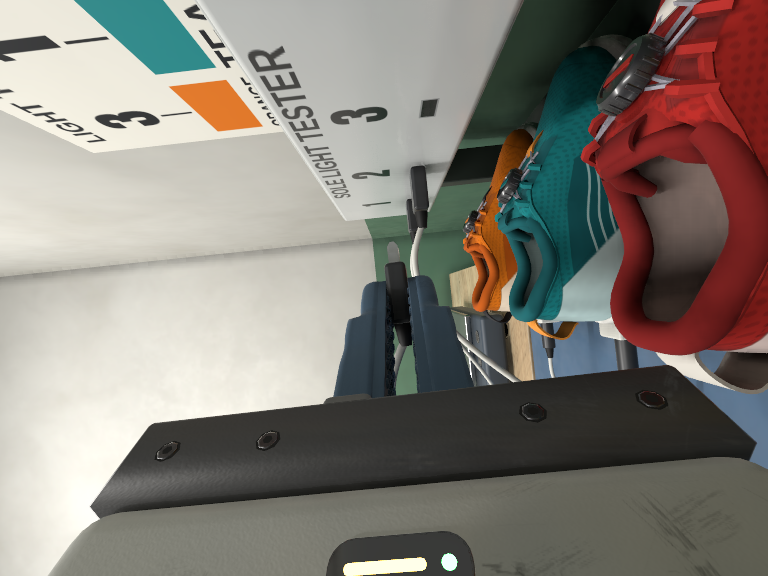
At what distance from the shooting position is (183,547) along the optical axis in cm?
5.4

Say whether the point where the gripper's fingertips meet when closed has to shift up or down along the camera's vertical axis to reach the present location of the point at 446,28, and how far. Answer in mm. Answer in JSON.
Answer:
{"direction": "up", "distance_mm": 78}

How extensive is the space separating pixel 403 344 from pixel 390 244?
0.043m

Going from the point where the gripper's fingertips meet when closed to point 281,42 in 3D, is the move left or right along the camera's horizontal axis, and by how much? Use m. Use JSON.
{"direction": "left", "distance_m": 0.036}

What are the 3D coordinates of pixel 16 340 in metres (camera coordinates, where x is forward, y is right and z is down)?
(1.295, -1.303, 0.186)

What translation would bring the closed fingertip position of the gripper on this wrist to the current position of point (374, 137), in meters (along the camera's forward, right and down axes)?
(0.007, -0.012, -0.075)

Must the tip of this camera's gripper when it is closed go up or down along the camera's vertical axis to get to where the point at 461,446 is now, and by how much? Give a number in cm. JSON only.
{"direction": "down", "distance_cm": 2.3}

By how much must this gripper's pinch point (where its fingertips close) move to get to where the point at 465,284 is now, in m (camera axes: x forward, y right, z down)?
(0.821, 0.213, -0.014)

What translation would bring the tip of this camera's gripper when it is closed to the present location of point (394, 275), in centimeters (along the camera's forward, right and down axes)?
(-1.1, -0.3, -1.0)

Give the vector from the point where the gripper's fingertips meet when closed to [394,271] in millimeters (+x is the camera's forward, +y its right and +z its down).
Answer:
(-11, -3, -12)

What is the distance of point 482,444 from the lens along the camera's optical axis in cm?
6.2

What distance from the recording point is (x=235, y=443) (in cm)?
7.2

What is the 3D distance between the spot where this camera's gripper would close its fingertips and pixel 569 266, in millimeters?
118

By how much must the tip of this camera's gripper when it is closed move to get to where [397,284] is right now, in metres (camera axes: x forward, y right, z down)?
(-0.011, -0.002, -0.006)

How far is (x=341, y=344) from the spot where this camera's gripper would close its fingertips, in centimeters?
112.6

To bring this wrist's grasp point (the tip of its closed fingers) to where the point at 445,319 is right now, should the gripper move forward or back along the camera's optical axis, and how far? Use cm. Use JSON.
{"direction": "back", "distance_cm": 4.1}

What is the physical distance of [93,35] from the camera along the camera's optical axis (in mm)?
239

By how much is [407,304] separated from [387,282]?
0.49 inches

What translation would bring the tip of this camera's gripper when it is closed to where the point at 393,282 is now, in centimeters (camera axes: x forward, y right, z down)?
(-1.1, -0.3, -0.7)
